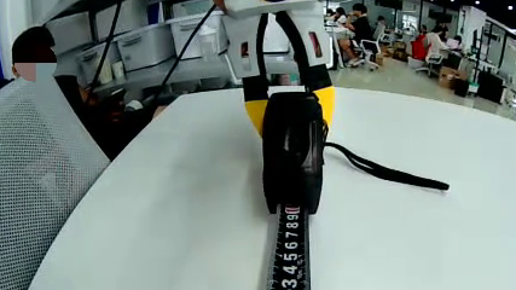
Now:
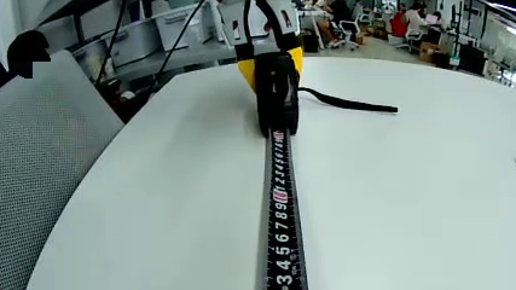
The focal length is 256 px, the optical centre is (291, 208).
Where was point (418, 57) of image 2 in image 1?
[437, 82]
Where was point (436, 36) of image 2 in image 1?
[456, 61]
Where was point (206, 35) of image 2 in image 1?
[222, 46]
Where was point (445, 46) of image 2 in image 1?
[464, 72]
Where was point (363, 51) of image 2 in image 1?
[382, 72]
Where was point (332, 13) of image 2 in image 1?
[354, 31]
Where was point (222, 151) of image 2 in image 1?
[220, 243]
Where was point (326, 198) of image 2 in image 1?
out of view
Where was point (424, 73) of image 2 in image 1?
[462, 117]
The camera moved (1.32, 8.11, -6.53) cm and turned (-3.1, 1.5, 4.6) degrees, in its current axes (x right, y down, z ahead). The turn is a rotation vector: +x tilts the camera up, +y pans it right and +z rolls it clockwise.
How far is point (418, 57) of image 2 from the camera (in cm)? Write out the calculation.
Same point in image 1: (437, 82)
Lens distortion: too large to triangulate
Depth by eye ~ 357.7 cm
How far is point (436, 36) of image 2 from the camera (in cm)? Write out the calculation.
Same point in image 1: (456, 61)
Lens distortion: too large to triangulate
Depth by eye ~ 337.3 cm
